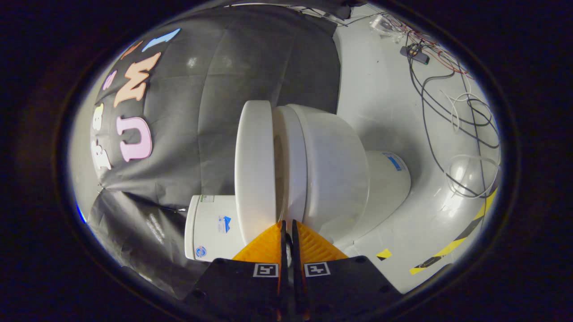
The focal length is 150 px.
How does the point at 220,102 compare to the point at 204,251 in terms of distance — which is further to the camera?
the point at 220,102

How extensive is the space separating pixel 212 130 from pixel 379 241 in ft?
2.737

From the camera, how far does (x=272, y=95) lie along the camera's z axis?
1.893 ft

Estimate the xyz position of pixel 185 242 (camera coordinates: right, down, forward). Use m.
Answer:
(-0.351, 0.292, 0.331)

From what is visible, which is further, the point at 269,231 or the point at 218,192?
the point at 218,192

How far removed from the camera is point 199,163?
2.147 ft

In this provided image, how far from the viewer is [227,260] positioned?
0.217 feet

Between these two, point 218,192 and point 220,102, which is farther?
point 218,192

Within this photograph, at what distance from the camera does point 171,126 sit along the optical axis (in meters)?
0.518

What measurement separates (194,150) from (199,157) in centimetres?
4.8

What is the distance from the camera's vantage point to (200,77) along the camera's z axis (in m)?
0.440

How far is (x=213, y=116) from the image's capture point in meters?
0.558

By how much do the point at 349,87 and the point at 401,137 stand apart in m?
0.371

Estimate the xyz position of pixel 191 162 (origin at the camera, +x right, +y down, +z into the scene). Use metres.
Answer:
(-0.507, -0.026, 0.640)

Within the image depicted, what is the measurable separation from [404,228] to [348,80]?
0.688m

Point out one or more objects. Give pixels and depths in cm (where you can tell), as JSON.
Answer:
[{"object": "seat", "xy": [291, 165]}, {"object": "white floor", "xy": [385, 103], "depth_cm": 36.3}, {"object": "black cloth wall", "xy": [201, 112], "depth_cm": 53.2}, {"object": "cistern", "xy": [211, 228], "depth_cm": 40.3}]

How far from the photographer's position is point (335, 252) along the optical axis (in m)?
0.084

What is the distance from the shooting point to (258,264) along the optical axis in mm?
67
